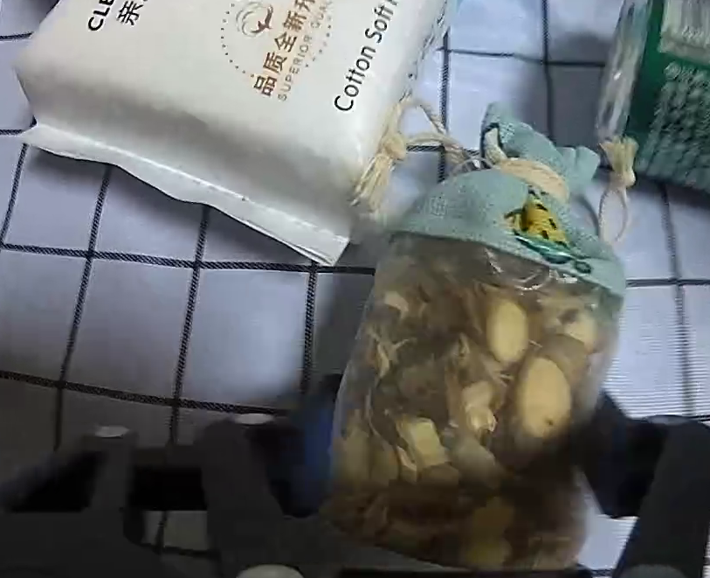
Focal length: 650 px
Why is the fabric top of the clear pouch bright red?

The fabric top isn't red; it is a light blue-green.

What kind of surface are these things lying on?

They are lying on a pale cloth with a dark grid pattern.

The spot at pixel (400, 86) from the herb sachet at (490, 368), distance, in centimeters? A rough figure will do. Reply in plain English.

They're about 7 cm apart.

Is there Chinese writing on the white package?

Yes, the white package has Chinese characters printed on it.

Which has more distance from the camera: the herb sachet at (490, 368) or the spot at pixel (400, 86)? Reply in plain English.

The spot at pixel (400, 86) is further away.

